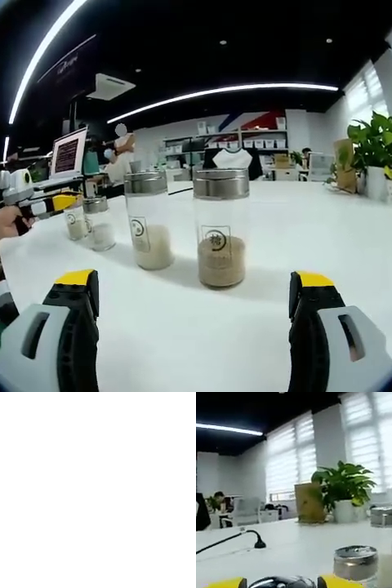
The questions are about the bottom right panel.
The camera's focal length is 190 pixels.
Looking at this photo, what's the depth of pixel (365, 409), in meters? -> 2.483
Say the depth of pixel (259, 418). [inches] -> 145.8
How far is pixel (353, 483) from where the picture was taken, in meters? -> 0.977
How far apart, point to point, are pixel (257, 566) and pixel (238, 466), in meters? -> 5.375
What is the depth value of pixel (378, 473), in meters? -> 2.383
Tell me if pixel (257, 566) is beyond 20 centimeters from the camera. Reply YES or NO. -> YES
